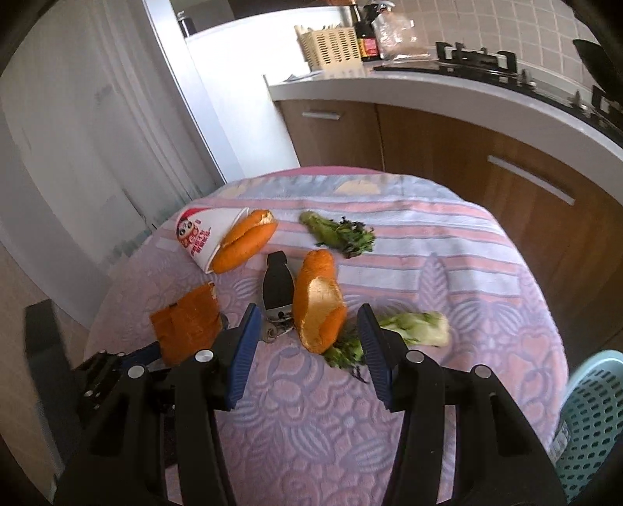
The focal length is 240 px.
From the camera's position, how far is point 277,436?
13.4 centimetres

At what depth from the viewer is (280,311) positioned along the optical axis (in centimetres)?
18.9

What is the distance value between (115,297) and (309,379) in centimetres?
32.9

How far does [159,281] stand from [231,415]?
0.202 m

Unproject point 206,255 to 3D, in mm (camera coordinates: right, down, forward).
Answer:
(-113, 2, 242)

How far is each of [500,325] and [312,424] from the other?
15.9cm

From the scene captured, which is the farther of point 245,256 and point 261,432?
point 245,256

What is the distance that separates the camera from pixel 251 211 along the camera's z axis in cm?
30.1

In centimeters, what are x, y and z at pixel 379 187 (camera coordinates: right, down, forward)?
(8.2, -7.8, 26.9)

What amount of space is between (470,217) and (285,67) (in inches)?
27.18

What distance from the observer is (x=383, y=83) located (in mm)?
307

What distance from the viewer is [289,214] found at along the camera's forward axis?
277 mm

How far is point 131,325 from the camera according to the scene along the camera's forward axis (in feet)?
0.769

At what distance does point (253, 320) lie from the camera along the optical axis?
0.341ft

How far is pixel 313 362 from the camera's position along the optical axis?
0.167 meters

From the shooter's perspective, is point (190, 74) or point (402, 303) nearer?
point (402, 303)

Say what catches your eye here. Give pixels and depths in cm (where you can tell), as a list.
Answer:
- wrapper [187,319]: 20.5 cm
- lettuce stub [417,325]: 14.5 cm
- light blue trash basket [592,413]
- leafy stalk [339,234]: 21.9 cm
- kitchen counter [428,90]: 25.2 cm
